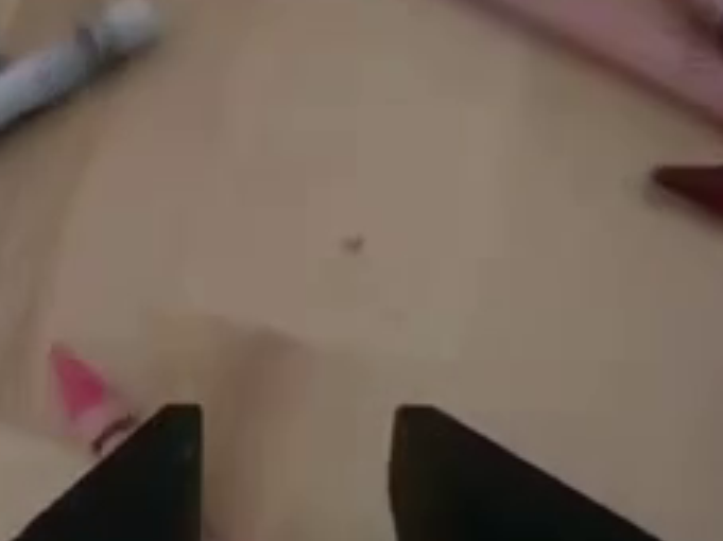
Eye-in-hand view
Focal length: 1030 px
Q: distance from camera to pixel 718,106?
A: 0.172 m
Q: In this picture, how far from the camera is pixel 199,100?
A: 0.181 m
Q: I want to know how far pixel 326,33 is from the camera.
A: 0.184 m
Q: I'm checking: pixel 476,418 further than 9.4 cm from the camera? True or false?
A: True
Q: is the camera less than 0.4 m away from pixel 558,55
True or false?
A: True
